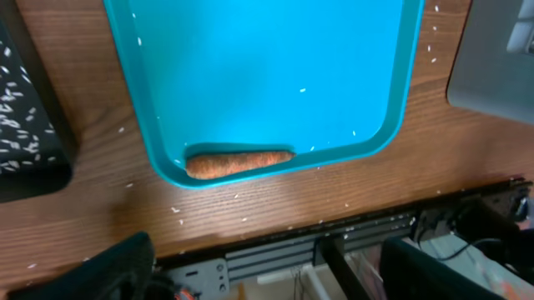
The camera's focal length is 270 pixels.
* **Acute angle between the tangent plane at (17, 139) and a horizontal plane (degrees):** 1
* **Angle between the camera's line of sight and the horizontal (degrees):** 60
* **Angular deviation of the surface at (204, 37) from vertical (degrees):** 89
